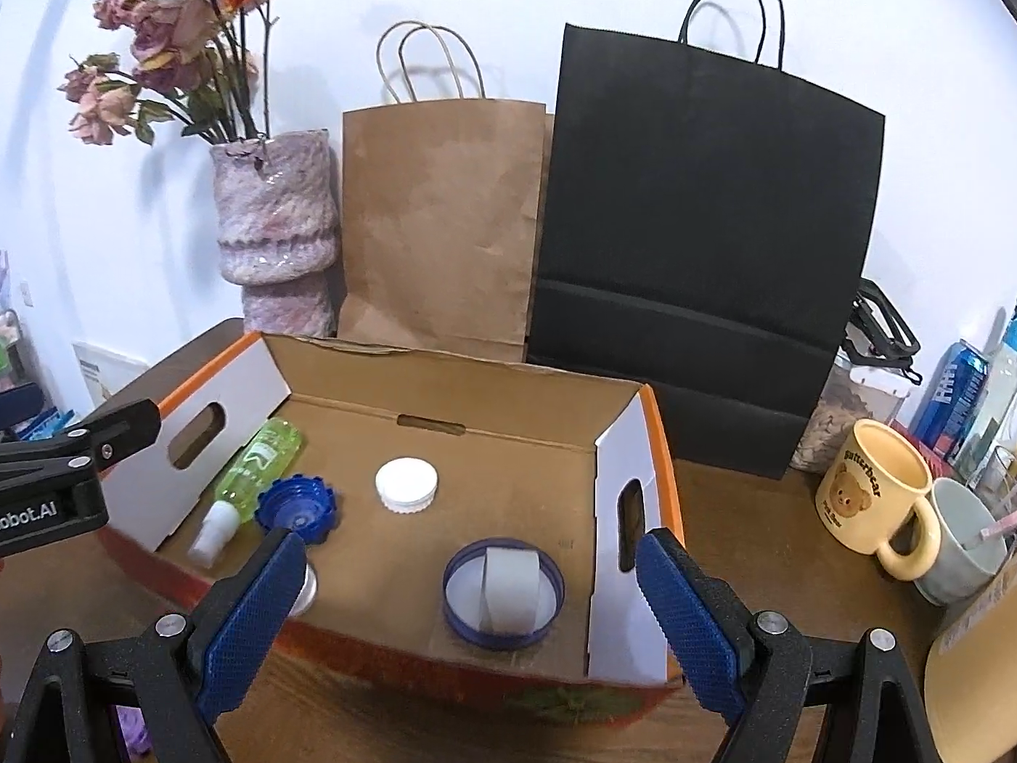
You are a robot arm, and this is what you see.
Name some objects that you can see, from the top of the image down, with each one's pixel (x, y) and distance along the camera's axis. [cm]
- flower vase: [275, 201], 34.8 cm
- brown paper bag: [441, 206], 35.6 cm
- green plastic bottle: [272, 449], 29.0 cm
- cardboard box: [546, 458], 34.1 cm
- white bottle cap: [407, 485], 28.8 cm
- blue round lid: [303, 506], 27.3 cm
- white bottle cap: [221, 521], 23.5 cm
- blue round lid: [464, 570], 24.3 cm

